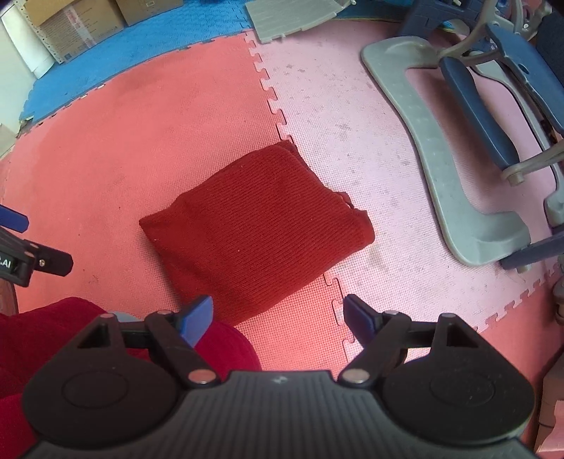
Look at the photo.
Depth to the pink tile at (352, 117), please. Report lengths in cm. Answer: Its depth is about 54.7 centimetres.
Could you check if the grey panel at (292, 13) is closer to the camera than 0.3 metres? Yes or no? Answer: no
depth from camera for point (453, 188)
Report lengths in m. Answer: It's roughly 0.492 metres from the lens.
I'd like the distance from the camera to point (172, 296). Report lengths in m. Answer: About 0.470 metres.
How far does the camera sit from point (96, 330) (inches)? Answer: 2.7 inches, roughly.
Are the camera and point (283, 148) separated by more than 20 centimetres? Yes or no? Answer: yes
